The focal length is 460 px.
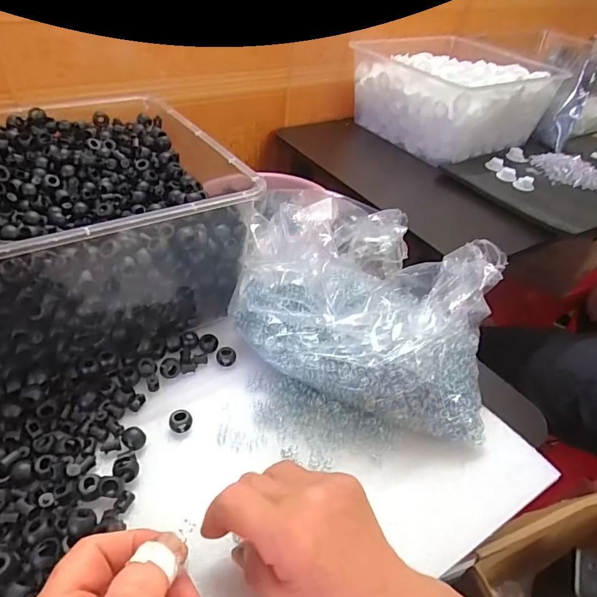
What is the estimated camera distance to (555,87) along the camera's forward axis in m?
0.800

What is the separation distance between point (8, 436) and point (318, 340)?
239mm

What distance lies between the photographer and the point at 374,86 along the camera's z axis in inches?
33.31

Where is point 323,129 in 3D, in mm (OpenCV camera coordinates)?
(49, -336, 918)

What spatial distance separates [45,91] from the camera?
639mm

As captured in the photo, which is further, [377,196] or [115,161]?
[377,196]

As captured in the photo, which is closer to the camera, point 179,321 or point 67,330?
point 67,330

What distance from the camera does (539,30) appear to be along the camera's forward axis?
3.517 feet

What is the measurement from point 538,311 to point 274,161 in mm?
658

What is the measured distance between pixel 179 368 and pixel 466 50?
35.08 inches

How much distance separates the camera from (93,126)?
0.525 metres

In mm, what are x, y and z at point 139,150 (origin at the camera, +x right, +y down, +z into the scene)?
(-175, -163, 510)

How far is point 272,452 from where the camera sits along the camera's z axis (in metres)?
0.357

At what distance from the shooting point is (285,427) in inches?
14.71

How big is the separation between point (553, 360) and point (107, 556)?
0.684 meters

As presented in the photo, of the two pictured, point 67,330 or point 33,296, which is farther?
point 67,330

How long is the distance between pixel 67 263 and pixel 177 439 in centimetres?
15.7

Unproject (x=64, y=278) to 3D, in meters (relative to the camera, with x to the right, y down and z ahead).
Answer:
(-0.171, -0.014, 0.339)

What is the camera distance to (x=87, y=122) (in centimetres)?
52.4

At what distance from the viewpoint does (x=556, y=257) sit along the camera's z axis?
951 millimetres

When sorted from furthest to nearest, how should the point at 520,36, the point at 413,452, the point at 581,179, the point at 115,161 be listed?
1. the point at 520,36
2. the point at 581,179
3. the point at 115,161
4. the point at 413,452

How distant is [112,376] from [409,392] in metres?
0.248

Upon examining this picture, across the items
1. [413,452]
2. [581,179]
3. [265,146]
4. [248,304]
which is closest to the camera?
[413,452]
